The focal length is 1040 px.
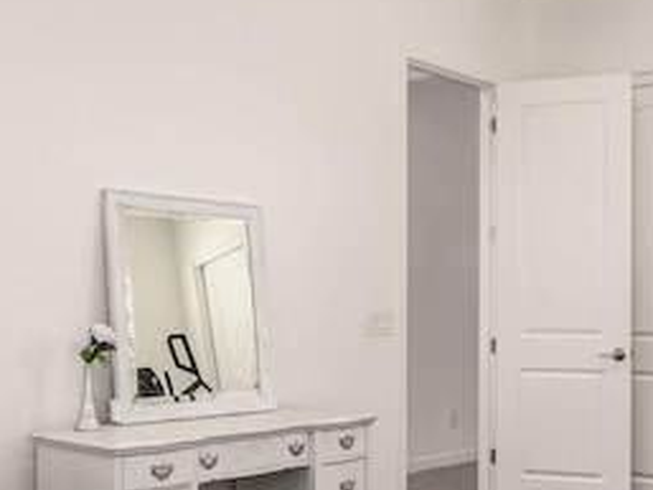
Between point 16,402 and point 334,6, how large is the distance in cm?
234

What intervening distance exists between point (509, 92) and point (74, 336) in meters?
3.09

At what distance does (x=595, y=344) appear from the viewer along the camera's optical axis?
548cm

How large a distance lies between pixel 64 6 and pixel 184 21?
590 millimetres

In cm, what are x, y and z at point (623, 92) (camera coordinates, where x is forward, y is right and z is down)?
(547, 151, -79)

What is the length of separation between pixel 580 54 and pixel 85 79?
322 cm

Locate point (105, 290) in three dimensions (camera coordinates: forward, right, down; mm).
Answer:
(3618, -776, 159)

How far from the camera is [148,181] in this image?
12.5ft

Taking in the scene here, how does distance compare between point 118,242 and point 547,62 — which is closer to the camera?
point 118,242

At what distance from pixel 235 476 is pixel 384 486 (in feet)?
4.85

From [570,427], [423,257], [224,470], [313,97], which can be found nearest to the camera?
[224,470]

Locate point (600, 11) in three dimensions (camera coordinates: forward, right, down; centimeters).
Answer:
(576, 148, -128)

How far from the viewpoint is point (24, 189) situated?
11.0 feet

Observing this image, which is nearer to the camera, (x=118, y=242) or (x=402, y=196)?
(x=118, y=242)

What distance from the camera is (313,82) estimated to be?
15.0ft

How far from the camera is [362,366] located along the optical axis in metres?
4.78

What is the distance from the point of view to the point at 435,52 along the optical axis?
5.30 meters

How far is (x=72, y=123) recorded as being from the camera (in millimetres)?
3519

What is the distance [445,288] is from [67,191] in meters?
4.49

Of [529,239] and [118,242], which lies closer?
[118,242]

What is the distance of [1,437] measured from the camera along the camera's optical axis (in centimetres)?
327

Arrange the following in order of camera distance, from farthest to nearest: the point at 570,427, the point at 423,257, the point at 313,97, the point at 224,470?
the point at 423,257 > the point at 570,427 > the point at 313,97 > the point at 224,470

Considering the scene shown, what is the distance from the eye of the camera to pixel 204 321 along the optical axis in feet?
12.9
